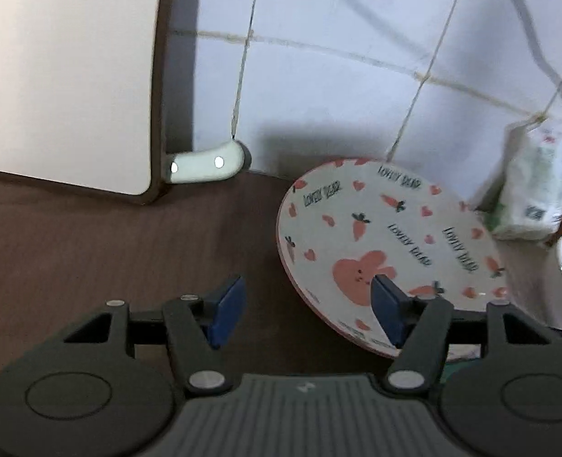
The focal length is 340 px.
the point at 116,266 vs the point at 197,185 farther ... the point at 197,185
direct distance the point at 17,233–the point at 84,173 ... 7.6 centimetres
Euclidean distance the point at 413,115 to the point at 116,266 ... 27.0 centimetres
